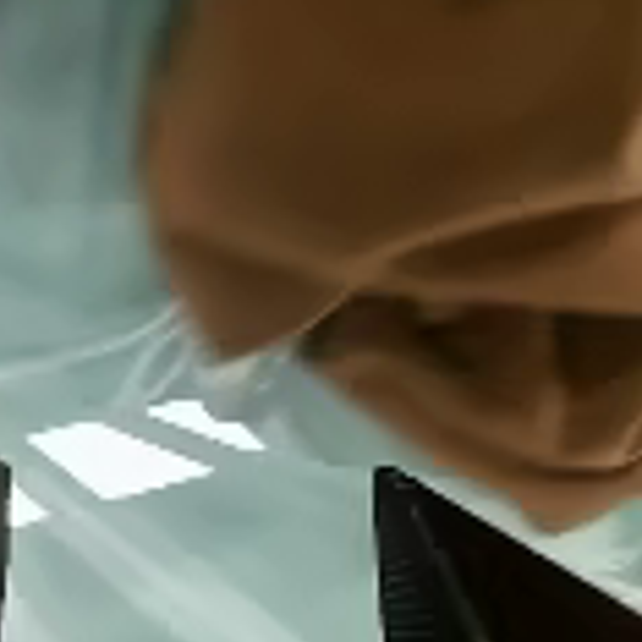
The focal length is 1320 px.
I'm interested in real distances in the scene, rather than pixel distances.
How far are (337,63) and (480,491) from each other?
0.175 metres

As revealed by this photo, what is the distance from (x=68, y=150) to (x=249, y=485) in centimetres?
9.5

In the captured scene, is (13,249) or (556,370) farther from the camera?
(556,370)

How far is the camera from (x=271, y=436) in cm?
28.8

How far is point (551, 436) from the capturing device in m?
0.292

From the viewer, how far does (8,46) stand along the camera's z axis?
0.212 metres

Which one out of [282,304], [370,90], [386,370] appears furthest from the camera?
[386,370]

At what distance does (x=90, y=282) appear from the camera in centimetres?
23.9

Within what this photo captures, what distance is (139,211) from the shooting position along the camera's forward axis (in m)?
0.242

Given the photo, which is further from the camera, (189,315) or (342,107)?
(189,315)

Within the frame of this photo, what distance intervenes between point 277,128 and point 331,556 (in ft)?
0.446

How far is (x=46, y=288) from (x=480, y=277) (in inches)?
3.00

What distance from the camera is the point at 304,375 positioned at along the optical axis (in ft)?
0.945

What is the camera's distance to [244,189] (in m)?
0.223

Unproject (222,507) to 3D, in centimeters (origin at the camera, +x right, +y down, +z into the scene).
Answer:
(-2.1, 4.0, 28.5)

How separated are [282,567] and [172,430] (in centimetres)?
5.7

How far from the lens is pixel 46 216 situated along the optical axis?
227mm

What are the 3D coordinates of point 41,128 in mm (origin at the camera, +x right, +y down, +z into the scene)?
(-47, -33, 221)

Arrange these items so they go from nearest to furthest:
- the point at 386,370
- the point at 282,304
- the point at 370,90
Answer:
the point at 370,90, the point at 282,304, the point at 386,370

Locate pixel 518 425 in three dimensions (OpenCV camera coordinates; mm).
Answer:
(43, 23, 289)

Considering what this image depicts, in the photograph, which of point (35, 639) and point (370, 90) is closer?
point (370, 90)

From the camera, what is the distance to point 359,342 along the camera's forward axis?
27.9 centimetres

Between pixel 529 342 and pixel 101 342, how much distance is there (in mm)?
93
